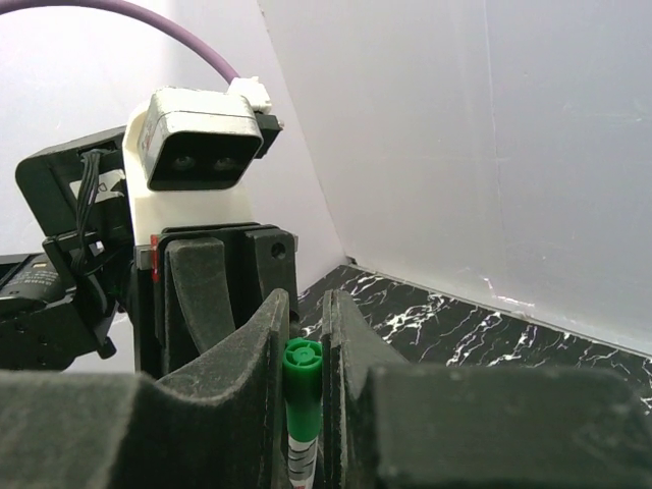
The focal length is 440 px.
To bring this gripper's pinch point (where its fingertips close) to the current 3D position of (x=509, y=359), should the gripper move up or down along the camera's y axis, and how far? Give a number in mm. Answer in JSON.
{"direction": "down", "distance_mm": 134}

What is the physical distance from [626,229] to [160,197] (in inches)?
20.47

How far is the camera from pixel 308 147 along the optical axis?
35.16 inches

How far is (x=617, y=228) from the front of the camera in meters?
0.51

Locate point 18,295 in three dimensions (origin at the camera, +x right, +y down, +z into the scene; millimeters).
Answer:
(-167, 28, 240)

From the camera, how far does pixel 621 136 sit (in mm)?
459

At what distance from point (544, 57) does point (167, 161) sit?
1.531 ft

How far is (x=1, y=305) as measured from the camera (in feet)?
0.78

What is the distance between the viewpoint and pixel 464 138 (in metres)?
0.61

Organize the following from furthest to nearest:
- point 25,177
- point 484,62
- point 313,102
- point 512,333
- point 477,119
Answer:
point 313,102
point 512,333
point 477,119
point 484,62
point 25,177

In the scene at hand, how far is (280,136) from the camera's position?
852 millimetres

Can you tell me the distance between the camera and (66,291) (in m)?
0.25

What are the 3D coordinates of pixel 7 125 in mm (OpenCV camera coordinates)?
(-429, -160, 597)

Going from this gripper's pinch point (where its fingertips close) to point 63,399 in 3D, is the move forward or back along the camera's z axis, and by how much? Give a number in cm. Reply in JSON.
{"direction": "back", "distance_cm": 11.6}

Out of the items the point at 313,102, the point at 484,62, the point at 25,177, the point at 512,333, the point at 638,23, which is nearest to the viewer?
the point at 25,177

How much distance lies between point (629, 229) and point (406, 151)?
328 millimetres

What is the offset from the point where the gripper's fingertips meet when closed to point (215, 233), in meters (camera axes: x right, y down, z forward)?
(-0.042, -0.023, 0.044)

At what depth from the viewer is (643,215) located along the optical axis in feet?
1.57

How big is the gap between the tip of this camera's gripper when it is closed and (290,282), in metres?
0.06

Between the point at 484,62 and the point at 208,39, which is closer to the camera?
the point at 484,62

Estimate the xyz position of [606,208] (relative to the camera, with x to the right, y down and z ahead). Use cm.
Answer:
(32.6, -4.2, 50.5)

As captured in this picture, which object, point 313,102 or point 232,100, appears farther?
point 313,102

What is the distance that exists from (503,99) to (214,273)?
1.588 ft

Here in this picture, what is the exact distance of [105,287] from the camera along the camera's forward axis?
0.868ft

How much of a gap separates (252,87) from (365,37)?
20.33 inches

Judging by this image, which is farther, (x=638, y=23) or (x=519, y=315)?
(x=519, y=315)

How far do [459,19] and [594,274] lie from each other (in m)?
0.36
